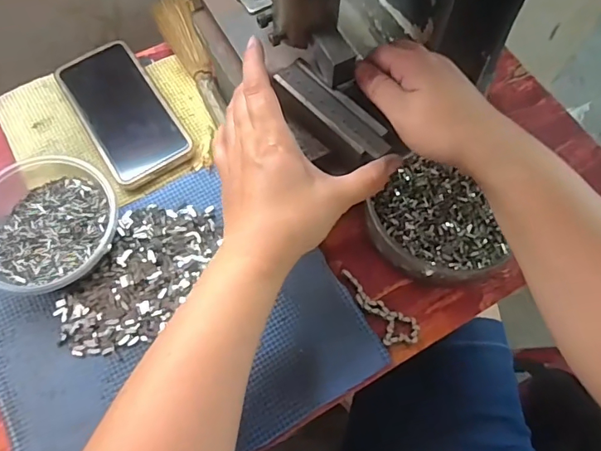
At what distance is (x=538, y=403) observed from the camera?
58.5 centimetres

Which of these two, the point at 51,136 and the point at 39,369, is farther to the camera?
the point at 51,136

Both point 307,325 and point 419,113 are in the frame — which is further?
point 307,325

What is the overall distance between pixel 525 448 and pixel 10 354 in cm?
48.4

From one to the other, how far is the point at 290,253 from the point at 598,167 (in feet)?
1.138

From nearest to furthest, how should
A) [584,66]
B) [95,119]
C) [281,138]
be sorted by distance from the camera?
1. [281,138]
2. [95,119]
3. [584,66]

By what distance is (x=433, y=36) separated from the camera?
0.379 metres

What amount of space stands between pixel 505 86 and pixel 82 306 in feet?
1.474

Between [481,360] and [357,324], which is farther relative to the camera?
[481,360]

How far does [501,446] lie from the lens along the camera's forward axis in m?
0.475

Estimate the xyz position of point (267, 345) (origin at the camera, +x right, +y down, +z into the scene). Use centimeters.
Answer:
(-2.7, 9.6, 38.8)

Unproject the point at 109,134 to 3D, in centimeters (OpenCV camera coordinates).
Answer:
(-17.7, -8.4, 45.0)

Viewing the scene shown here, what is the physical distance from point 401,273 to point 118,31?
0.503m

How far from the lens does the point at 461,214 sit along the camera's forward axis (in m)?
0.425

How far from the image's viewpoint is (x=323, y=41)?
33.8 centimetres

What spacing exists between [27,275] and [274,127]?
0.231m

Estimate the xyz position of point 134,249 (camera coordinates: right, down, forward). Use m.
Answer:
(-0.137, 0.020, 0.402)

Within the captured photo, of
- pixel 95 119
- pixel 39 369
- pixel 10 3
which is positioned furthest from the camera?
pixel 10 3

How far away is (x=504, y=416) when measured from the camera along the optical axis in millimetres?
485

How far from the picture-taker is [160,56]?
510mm

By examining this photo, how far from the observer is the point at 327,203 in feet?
1.040

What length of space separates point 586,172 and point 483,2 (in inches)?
7.74

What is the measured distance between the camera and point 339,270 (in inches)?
16.39
